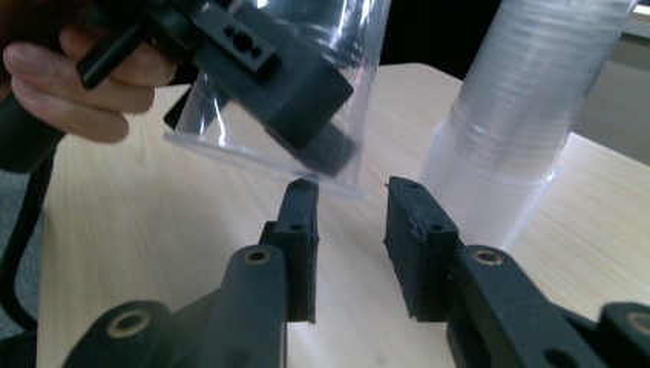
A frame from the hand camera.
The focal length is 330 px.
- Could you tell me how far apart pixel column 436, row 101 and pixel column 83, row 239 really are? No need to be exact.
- ~455 mm.
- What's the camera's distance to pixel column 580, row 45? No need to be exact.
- ~143 mm.
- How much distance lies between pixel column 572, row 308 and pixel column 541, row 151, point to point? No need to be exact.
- ~130 mm.
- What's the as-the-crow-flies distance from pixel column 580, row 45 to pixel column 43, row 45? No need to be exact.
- ~229 mm.
